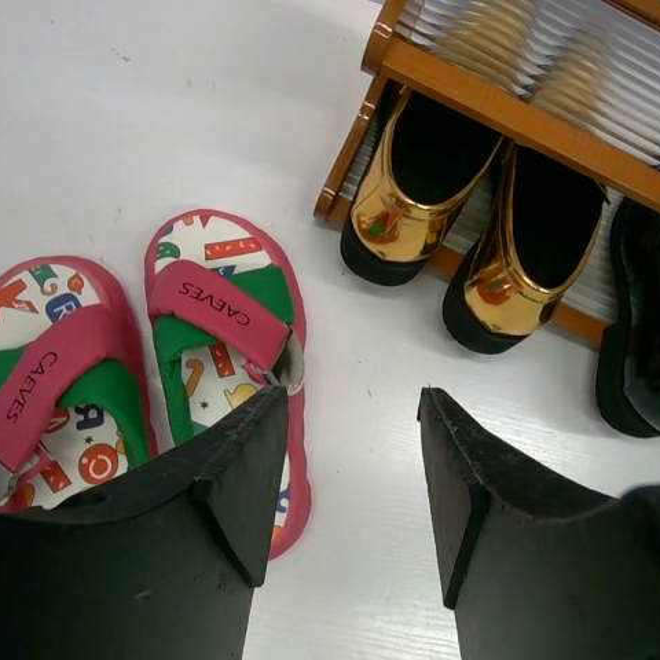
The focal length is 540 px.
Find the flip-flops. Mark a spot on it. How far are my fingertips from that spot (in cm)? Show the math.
Where the fingertips would meet: pixel (352, 396), depth ≈ 14.9 cm
Flip-flops: pixel (212, 310), depth ≈ 33.0 cm
Forward = object depth - fingertip depth = 33.0 - 14.9 = 18.1 cm
Right of the fingertips ≈ -9.3 cm
Down from the fingertips ≈ -3.3 cm
Total distance = √(forward² + right² + down²) = √(18.1² + (-9.3)² + (-3.3)²) = 20.6 cm
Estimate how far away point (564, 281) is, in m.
0.339
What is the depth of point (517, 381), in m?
0.454
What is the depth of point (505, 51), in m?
0.342
